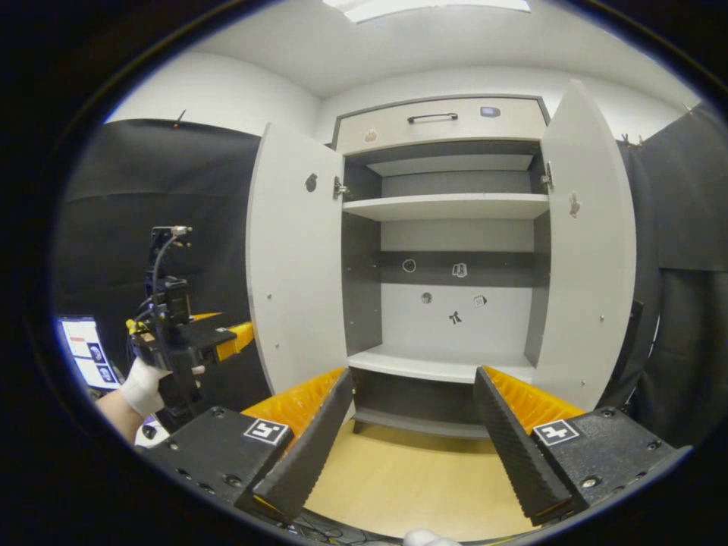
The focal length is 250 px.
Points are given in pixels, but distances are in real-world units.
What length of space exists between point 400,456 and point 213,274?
1067 millimetres

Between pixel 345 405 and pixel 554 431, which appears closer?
pixel 554 431

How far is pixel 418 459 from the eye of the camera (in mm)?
459

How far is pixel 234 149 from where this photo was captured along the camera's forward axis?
3.266 ft

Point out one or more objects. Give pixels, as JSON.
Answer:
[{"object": "shoe cabinet", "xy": [448, 205]}]

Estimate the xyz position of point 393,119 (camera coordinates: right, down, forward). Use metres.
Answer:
(0.051, -0.437, 0.494)

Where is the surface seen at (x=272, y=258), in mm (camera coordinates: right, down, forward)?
(-164, -30, 411)

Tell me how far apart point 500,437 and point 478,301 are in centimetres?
66.3

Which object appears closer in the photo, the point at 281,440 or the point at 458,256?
the point at 281,440

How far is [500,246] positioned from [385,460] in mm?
776

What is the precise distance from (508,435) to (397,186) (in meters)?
0.789

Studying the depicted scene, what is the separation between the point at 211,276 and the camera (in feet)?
3.161

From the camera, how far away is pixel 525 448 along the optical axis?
0.050 meters

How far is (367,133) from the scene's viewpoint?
529 millimetres

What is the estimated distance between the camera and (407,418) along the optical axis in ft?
1.829

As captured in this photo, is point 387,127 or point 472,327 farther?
point 472,327

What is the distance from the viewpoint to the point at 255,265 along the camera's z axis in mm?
377

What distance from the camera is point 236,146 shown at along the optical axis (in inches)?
39.34
